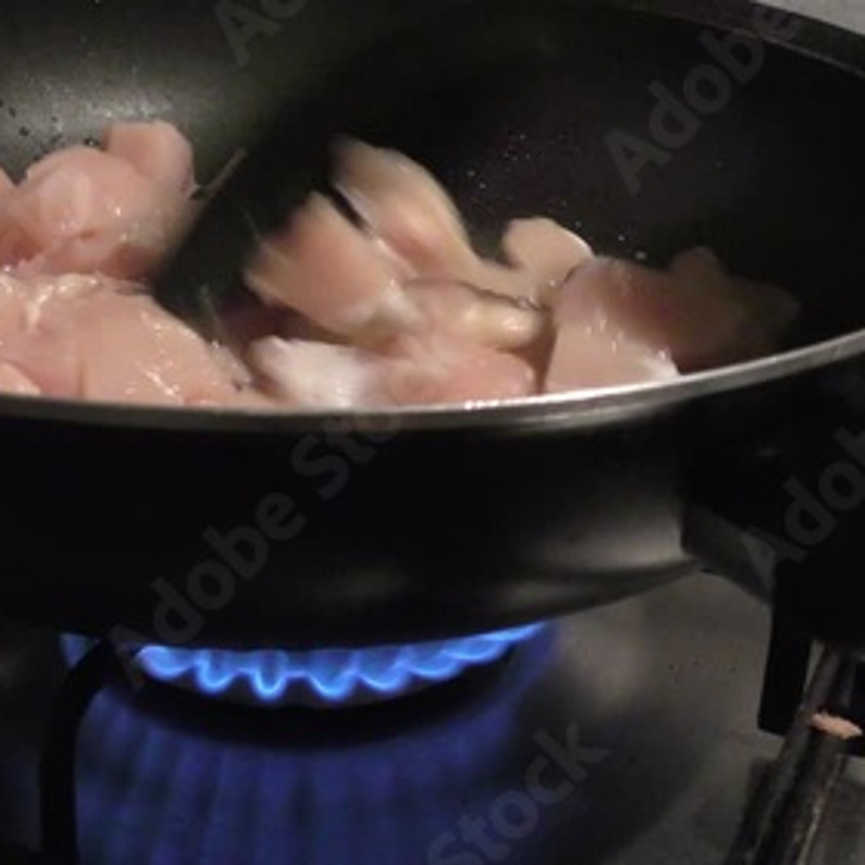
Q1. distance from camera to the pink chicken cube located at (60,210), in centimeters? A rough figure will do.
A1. 51 cm

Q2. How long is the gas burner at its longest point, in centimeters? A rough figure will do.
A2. 8 cm

